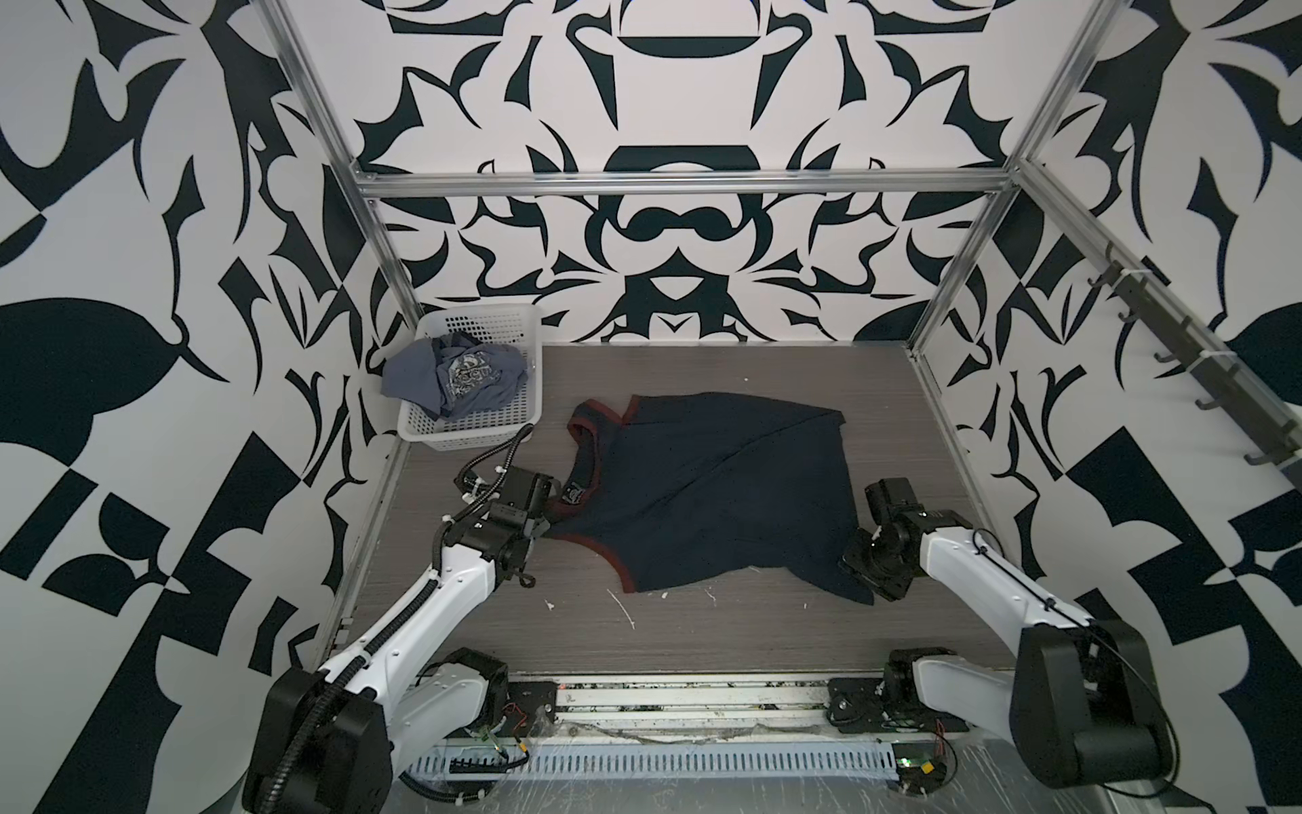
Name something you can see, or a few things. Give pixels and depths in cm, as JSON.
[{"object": "aluminium frame enclosure", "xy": [1127, 287], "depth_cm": 69.7}]
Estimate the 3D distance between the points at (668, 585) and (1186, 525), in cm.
69.8
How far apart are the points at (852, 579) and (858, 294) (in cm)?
65.8
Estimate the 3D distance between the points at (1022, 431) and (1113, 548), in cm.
30.5
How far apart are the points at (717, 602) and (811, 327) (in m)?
0.703
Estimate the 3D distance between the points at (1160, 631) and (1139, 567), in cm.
8.2
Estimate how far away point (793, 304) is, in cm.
119.9
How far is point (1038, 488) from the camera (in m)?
0.897
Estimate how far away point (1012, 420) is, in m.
0.957
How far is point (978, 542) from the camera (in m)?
0.584
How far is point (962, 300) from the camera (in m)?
1.119
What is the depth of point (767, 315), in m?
1.226
